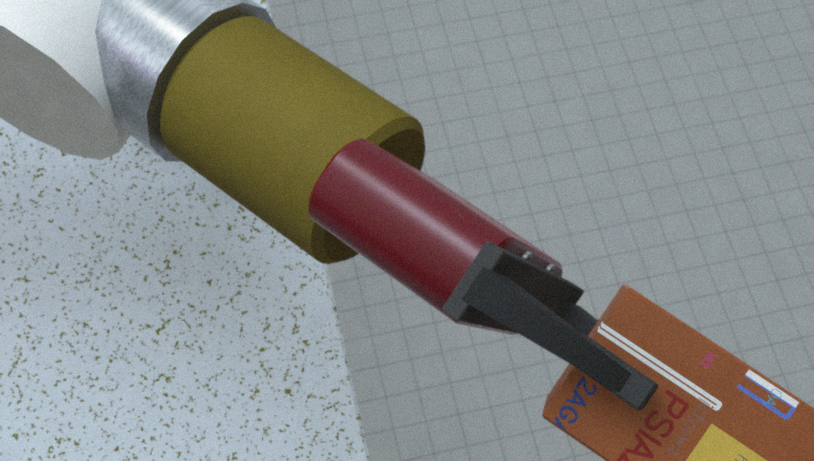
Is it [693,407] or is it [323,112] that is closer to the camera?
[693,407]

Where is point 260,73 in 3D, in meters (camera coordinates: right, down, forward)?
(-0.048, -0.052, 0.367)

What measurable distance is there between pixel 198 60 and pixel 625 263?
1271mm

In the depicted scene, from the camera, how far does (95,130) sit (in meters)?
0.410

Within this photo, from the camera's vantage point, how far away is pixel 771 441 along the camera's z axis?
29.6 centimetres

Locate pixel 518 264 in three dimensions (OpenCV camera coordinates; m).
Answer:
(0.032, 0.010, 0.315)

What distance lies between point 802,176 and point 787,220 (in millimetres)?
81

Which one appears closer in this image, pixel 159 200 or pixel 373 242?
pixel 373 242

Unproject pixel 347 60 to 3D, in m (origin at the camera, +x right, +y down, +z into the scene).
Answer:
(-0.092, -0.263, 1.724)

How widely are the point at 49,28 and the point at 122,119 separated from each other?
0.130 feet

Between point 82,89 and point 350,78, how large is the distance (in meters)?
0.094

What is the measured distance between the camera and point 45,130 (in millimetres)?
433

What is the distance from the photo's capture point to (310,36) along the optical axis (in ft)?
5.718

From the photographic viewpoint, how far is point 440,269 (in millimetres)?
316

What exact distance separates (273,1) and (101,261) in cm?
118.6

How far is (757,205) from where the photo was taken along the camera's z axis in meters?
1.628

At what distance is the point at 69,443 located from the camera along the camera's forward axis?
60.2cm

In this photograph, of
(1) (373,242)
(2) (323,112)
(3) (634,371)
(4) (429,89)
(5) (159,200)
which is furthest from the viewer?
(4) (429,89)

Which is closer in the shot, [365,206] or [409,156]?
[365,206]

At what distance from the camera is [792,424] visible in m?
0.296

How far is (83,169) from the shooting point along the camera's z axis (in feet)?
2.219

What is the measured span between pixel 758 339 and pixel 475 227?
4.305 ft

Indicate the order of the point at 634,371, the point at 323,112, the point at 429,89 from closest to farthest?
the point at 634,371, the point at 323,112, the point at 429,89
